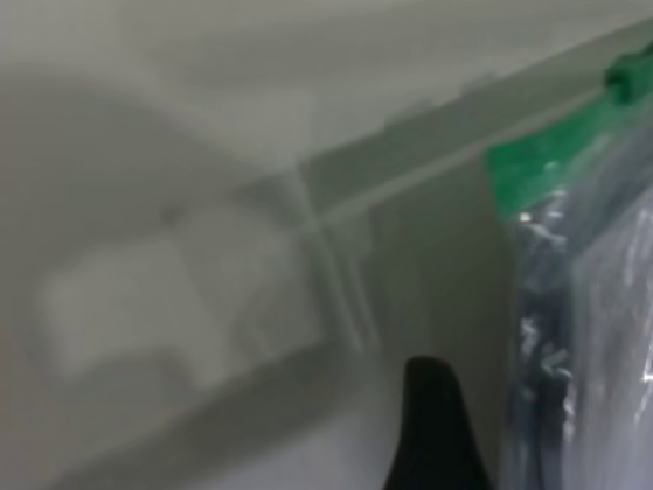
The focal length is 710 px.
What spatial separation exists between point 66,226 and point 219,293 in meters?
0.032

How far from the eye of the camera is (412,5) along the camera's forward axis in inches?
6.86

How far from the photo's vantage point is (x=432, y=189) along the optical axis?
0.176m

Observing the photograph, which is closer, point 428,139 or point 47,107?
point 47,107

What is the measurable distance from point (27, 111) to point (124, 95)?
0.018 metres

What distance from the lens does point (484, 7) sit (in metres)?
0.188

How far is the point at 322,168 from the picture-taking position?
159 mm

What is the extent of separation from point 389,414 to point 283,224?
5.4cm

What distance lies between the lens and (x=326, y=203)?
159 millimetres

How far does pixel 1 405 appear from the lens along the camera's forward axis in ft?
0.388

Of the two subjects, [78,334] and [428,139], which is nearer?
[78,334]

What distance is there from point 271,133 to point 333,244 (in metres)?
0.029

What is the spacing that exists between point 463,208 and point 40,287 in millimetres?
103

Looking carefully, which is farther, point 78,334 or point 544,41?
point 544,41

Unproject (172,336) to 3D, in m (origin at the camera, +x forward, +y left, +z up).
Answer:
(0.136, 0.029, -0.017)

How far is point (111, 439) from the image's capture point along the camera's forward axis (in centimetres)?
13.2

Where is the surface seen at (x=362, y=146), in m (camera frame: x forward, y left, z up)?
(0.165, -0.008, 0.023)

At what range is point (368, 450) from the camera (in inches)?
6.39

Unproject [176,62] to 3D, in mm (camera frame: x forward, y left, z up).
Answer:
(139, 29, 36)

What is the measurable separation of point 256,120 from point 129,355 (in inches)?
2.11

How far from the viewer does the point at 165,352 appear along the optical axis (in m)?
0.135
